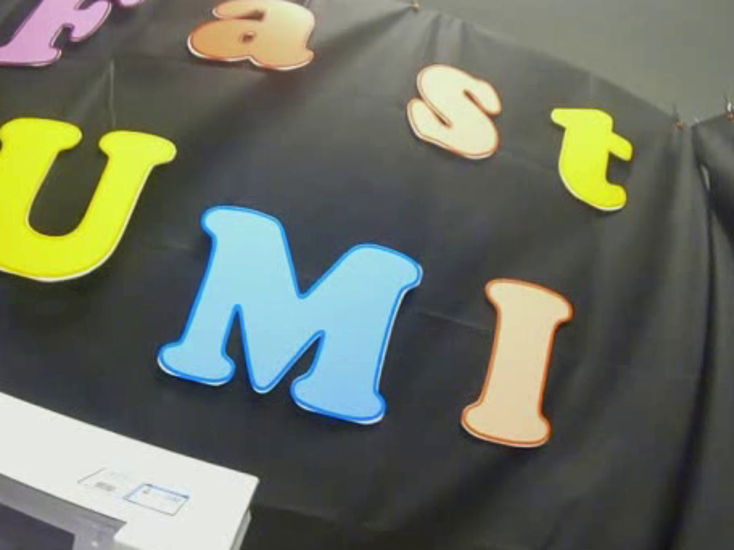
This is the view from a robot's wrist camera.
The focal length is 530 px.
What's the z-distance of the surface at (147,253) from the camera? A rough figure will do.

74 centimetres

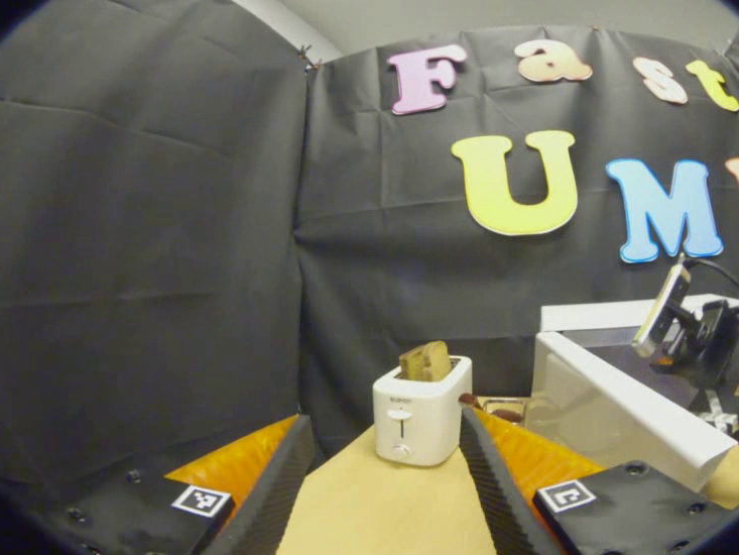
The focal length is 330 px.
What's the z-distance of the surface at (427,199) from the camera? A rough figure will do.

87 centimetres

